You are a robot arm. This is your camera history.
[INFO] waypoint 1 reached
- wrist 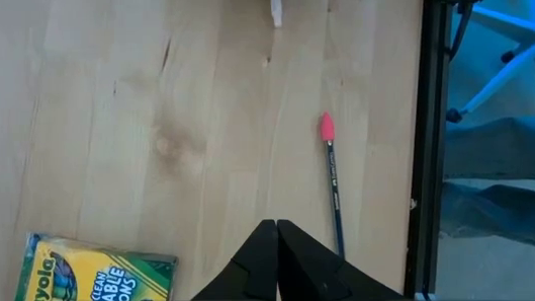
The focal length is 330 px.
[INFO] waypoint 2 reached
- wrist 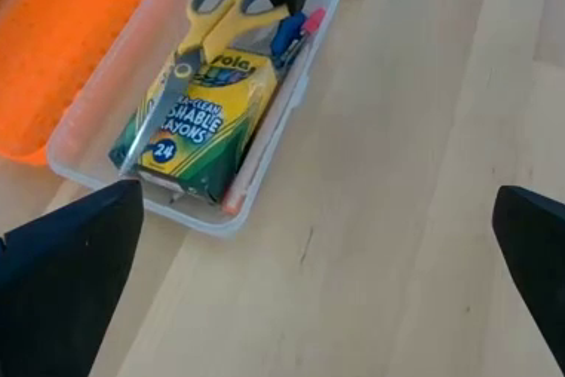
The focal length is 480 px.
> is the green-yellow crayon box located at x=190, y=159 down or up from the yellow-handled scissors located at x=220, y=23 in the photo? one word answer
down
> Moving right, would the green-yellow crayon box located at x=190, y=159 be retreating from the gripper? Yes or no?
No
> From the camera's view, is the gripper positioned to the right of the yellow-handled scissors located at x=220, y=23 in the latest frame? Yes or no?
Yes
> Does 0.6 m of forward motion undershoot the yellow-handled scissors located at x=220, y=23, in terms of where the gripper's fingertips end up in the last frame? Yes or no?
No
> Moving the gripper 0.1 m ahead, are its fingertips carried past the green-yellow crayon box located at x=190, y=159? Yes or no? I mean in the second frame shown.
No
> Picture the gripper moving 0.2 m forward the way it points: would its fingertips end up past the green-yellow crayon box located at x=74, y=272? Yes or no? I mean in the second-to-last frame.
Yes
